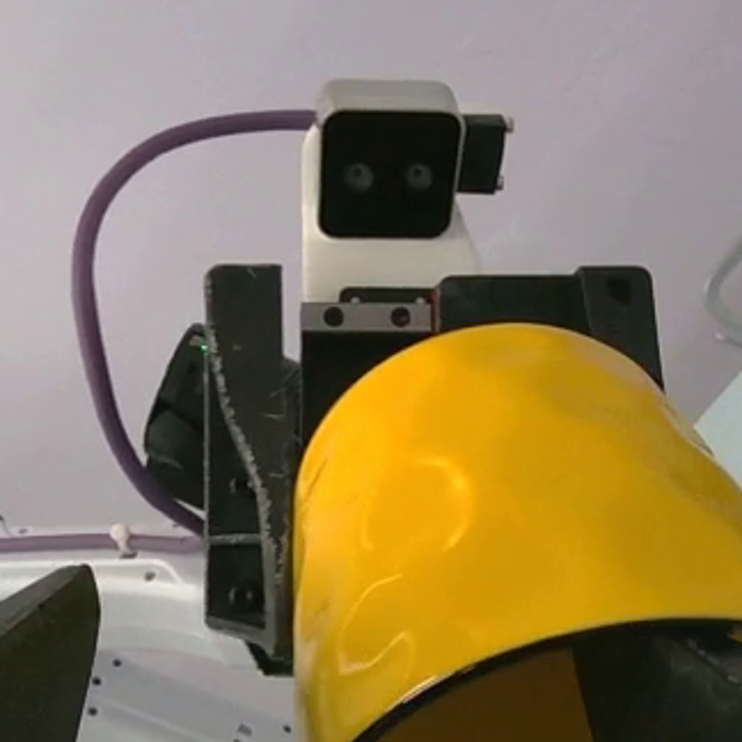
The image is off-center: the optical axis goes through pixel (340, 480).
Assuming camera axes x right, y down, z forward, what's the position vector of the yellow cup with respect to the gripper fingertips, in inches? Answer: (1.0, -0.6, -0.9)
